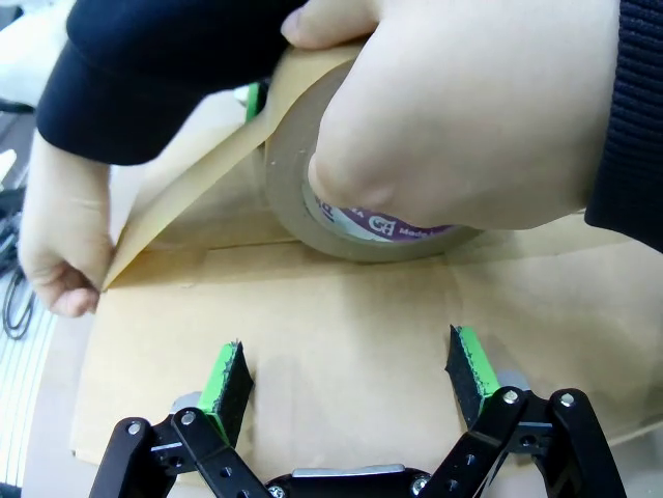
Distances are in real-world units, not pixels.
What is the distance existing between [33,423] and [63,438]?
50 mm

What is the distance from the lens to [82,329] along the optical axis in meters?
0.310

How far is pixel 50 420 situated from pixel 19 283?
45.5 centimetres

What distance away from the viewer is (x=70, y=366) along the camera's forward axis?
28.7 centimetres

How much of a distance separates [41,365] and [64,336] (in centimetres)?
23.7

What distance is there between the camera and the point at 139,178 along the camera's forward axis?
0.421 m

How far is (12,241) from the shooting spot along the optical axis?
57.2 centimetres

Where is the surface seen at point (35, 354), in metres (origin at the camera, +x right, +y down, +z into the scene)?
(-0.467, 0.151, 0.455)

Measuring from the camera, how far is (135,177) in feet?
1.392

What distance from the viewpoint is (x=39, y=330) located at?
47.9 centimetres

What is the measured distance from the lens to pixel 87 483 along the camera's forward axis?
0.221 m

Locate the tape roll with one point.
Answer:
(334, 237)

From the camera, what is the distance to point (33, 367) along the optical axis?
44.2 centimetres

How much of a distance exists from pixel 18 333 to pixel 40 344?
8.3 cm

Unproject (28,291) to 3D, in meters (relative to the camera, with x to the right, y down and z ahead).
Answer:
(-0.552, 0.059, 0.531)
